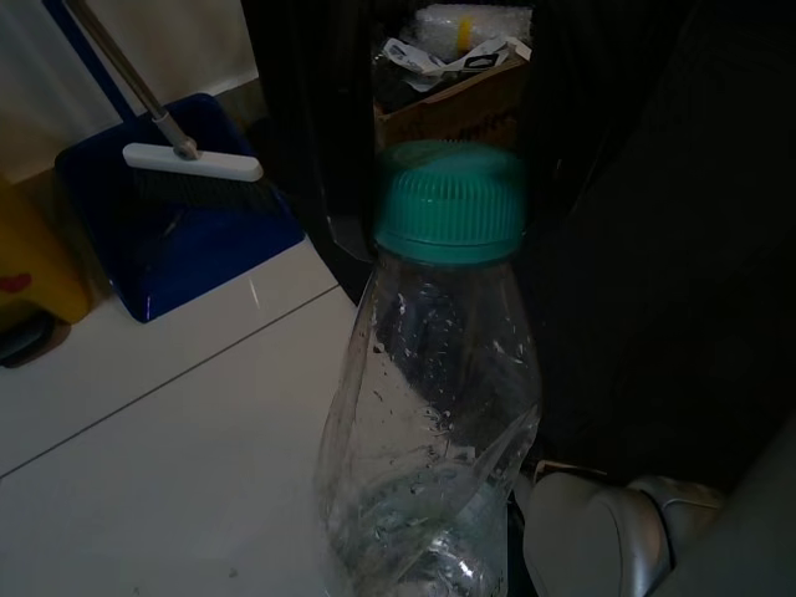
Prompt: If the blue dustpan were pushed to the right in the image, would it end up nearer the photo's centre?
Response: yes

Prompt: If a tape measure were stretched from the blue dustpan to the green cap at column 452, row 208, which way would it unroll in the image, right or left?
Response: right

